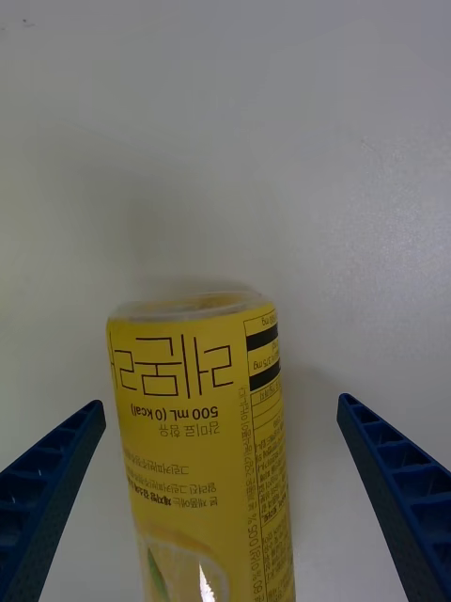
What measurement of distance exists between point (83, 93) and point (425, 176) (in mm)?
153

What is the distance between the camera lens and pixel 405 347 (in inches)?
6.34

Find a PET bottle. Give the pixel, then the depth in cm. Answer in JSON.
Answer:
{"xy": [202, 442], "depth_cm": 11.5}

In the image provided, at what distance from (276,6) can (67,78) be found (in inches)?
3.80

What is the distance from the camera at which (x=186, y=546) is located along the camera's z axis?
0.122 metres

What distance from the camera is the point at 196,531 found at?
121mm

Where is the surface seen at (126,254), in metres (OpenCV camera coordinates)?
(-0.046, -0.023, 0.176)

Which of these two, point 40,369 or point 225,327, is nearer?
point 225,327

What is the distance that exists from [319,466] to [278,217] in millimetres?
118

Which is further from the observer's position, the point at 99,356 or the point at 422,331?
the point at 99,356

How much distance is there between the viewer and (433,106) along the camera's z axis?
14.5 centimetres

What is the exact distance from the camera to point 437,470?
10.1 centimetres

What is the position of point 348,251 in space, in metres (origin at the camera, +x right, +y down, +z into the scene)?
(0.053, -0.022, 0.159)

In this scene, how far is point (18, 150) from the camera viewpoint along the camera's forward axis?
0.177 metres

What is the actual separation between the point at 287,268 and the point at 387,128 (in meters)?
0.069

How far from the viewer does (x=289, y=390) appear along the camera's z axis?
0.568ft

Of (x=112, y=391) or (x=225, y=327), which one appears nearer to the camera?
(x=225, y=327)

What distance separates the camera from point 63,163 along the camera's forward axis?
0.174 meters
